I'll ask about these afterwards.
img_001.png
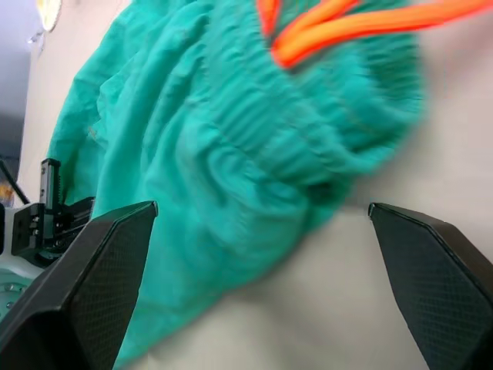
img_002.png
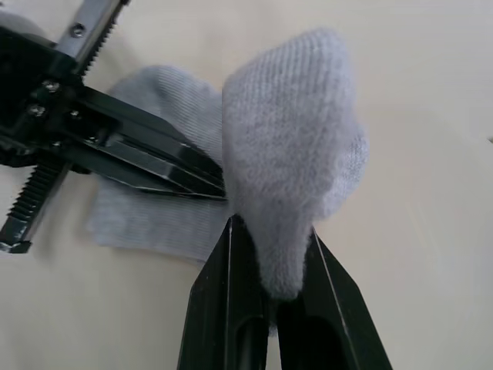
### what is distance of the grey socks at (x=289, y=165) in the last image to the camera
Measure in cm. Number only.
6.1

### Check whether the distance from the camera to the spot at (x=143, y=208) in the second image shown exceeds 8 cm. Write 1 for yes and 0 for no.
1

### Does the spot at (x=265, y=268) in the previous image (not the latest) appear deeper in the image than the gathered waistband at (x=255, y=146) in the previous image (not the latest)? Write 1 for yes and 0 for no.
1

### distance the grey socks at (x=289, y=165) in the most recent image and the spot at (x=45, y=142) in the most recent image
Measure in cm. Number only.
10.8

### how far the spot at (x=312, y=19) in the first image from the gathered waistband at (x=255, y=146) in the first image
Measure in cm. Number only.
4.0

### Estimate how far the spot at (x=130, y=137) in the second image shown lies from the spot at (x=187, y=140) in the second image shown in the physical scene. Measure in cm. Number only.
2.3

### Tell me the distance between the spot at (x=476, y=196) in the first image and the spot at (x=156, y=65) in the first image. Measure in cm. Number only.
13.7

